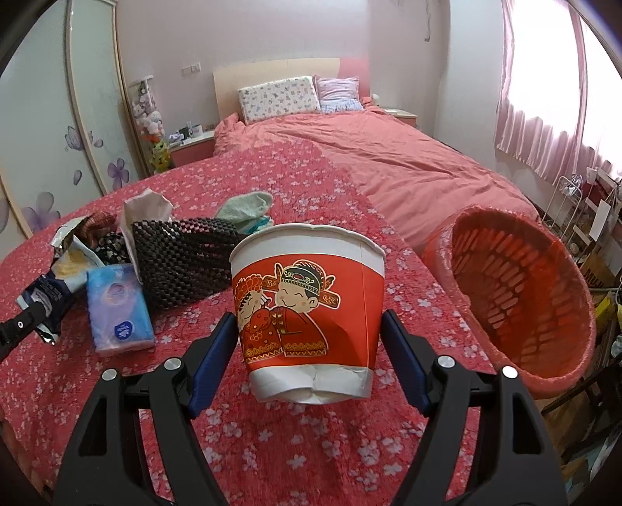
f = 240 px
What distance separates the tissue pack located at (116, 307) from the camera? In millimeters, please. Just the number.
136
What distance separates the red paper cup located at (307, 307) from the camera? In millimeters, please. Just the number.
94
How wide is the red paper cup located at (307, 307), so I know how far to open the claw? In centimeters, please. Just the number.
6.7
